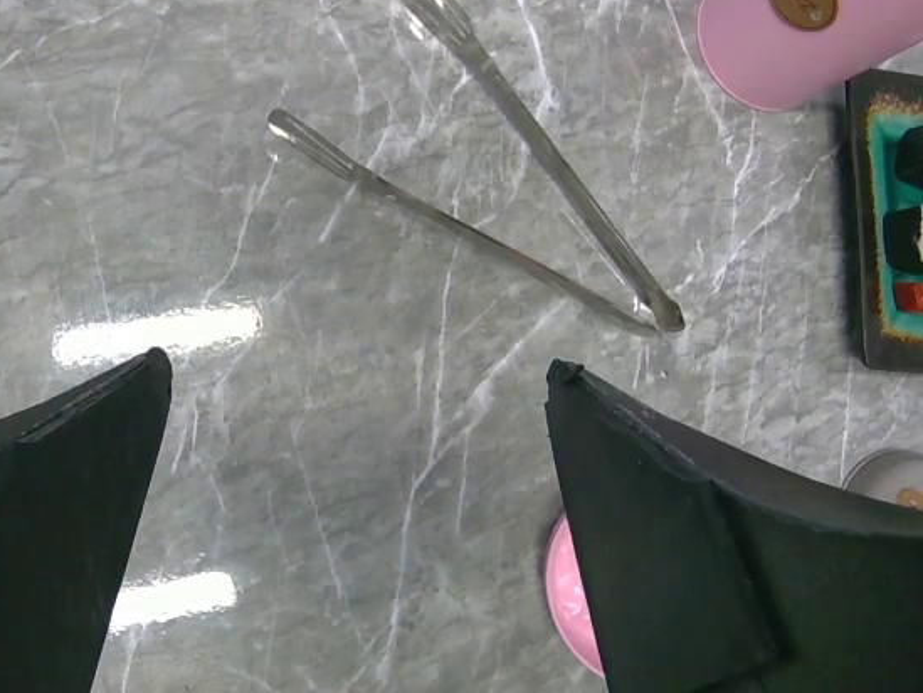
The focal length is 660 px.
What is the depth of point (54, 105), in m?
0.363
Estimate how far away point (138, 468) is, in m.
0.133
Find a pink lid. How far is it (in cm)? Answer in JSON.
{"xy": [565, 596], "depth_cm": 37.6}
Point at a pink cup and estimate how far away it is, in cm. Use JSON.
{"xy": [772, 54], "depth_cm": 40.7}
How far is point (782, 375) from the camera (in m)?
0.432
